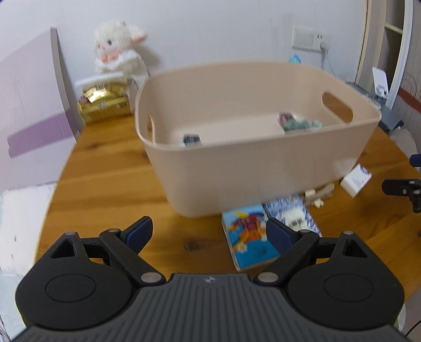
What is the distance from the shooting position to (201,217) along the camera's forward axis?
23.1cm

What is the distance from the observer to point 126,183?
273 millimetres

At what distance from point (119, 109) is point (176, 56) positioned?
0.925ft

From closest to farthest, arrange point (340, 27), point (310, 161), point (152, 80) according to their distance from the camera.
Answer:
point (310, 161), point (152, 80), point (340, 27)

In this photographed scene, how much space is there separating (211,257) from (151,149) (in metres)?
0.127

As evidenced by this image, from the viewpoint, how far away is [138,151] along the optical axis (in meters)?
0.323

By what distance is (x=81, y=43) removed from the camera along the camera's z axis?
0.425m

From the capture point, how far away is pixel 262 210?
210 millimetres

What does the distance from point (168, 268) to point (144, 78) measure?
492mm

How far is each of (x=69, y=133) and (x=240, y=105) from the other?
0.543 m

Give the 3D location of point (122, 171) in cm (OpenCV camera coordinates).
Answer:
(-13.8, 0.1, 29.2)

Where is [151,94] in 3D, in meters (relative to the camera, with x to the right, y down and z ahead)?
(-0.084, -0.108, 0.258)

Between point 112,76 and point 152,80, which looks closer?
point 152,80

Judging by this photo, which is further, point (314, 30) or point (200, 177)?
point (314, 30)

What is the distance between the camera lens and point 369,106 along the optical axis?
7.76 inches

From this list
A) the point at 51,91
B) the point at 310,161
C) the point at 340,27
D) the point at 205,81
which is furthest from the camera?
the point at 340,27

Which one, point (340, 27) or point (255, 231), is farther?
point (340, 27)

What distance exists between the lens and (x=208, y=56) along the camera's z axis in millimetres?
566

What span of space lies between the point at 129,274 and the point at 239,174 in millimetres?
125

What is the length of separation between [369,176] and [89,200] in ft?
1.415

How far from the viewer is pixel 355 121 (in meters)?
0.229

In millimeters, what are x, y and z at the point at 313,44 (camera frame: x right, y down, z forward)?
(384, -473, 555)

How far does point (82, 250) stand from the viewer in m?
0.071
